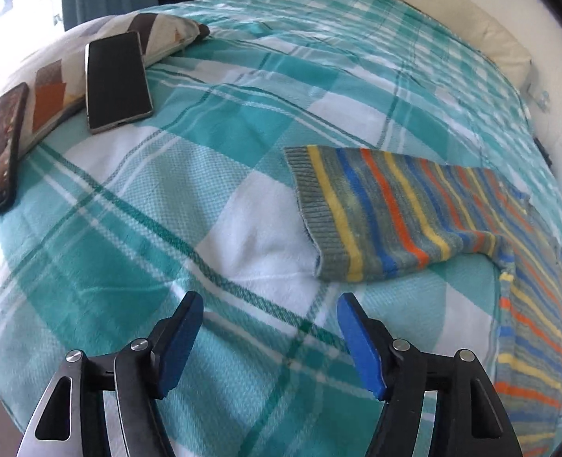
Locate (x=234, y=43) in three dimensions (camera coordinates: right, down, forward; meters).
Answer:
(-0.069, -0.294, 0.298)

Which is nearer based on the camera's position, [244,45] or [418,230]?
[418,230]

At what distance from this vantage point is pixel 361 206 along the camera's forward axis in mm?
162

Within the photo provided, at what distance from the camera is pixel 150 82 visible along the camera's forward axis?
22.0 cm

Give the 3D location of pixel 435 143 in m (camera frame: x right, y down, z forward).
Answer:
(0.194, -0.106, 0.246)

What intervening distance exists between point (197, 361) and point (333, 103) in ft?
0.856

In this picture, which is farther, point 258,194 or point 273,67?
point 273,67

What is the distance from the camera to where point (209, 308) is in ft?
0.382

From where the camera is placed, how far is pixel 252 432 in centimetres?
8.5

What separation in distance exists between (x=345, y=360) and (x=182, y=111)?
238mm

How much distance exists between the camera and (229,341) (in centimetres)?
10.9

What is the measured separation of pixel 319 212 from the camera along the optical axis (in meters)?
0.152

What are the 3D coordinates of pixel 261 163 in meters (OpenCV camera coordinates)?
(-0.013, -0.047, 0.170)

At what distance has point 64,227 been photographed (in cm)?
11.6

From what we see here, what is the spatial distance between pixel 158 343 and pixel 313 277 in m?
0.091

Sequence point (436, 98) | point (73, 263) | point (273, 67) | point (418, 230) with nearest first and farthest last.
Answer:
point (73, 263) < point (418, 230) < point (273, 67) < point (436, 98)

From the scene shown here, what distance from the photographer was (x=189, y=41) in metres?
0.264

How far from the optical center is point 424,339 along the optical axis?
0.413ft

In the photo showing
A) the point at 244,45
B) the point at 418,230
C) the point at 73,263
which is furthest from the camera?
the point at 244,45

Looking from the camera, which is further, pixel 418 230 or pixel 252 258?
pixel 418 230

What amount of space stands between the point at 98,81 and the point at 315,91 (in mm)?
252

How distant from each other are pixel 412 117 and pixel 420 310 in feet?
0.796

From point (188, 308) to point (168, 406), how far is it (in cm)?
5.3
